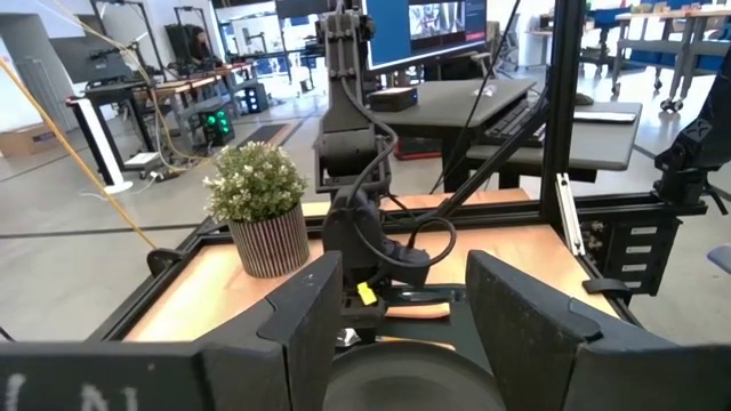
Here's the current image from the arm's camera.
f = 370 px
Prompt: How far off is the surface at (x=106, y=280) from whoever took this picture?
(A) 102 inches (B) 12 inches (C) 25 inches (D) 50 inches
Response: A

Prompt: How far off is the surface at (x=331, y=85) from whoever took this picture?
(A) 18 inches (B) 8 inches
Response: A

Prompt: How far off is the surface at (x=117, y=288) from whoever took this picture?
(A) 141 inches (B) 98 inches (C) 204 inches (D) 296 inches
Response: B

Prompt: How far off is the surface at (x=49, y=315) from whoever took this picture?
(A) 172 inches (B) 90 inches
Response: B

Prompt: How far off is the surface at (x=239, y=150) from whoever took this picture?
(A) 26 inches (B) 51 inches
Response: A

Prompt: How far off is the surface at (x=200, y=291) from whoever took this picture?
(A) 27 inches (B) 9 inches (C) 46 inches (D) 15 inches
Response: A

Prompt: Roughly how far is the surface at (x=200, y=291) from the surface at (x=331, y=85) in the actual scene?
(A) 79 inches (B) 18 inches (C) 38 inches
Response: B

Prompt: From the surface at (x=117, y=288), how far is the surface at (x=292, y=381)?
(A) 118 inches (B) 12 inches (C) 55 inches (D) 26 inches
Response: A

